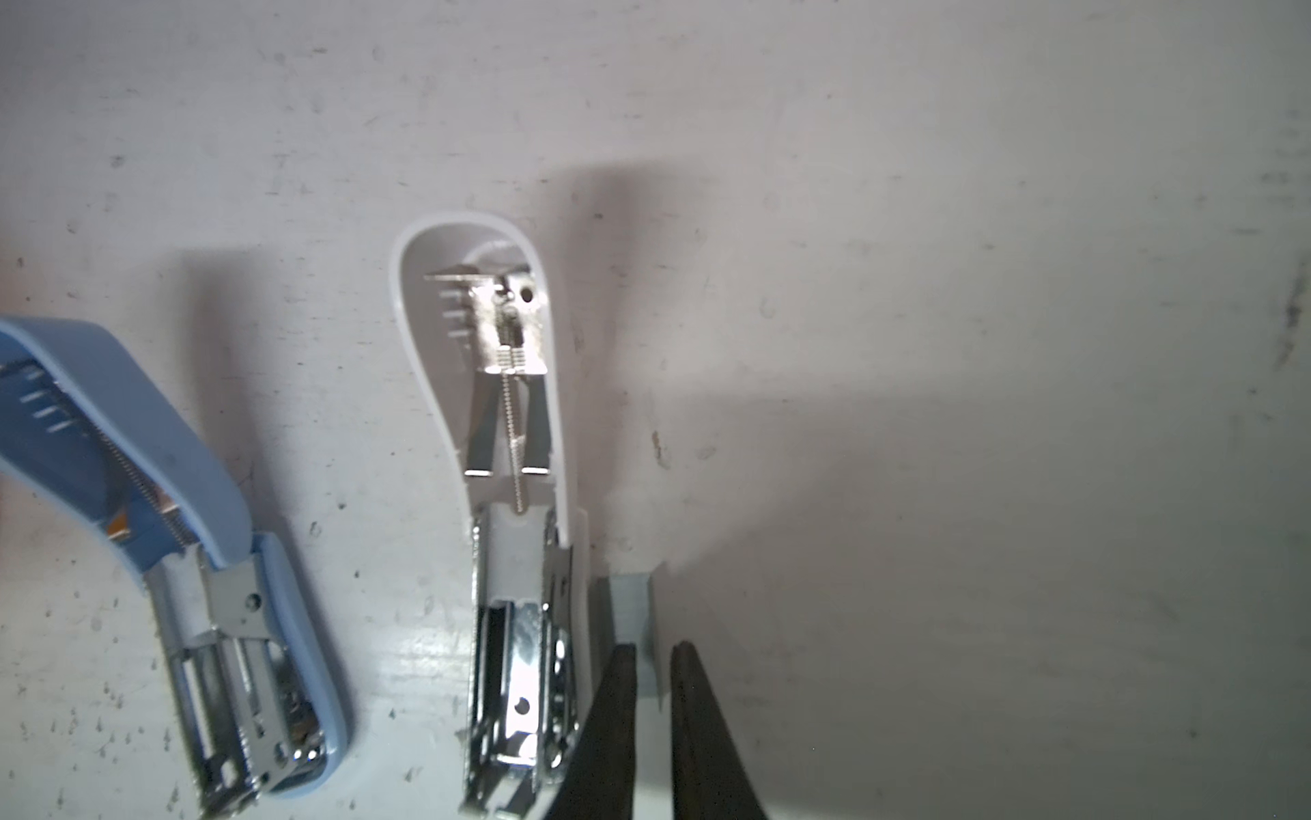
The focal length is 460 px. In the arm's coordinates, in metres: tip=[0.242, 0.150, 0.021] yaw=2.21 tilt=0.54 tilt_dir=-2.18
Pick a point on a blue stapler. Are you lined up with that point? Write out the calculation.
Blue stapler: pixel (270, 702)
Where the gripper would land: (657, 642)
Offset right in the picture ≈ -0.087 m
Offset up in the picture ≈ -0.013 m
Picture right, in the arm's axes = (cos(yaw), sin(yaw)) = (cos(2.21), sin(2.21)) = (-0.597, 0.803)
Picture up, in the arm's axes = (-sin(yaw), cos(yaw)) = (-0.803, -0.597)
Move = offset right · picture right + offset up · picture up = -0.087 · (-0.597, 0.803) + (-0.013) · (-0.803, -0.597) = (0.062, -0.062) m
Goal = tip + move = (0.242, 0.150) + (0.062, -0.062) = (0.304, 0.088) m
Distance to move = √(0.062² + (-0.062)²) = 0.088 m
Lined up (within 0.02 m)? 0.088 ≥ 0.02, so no
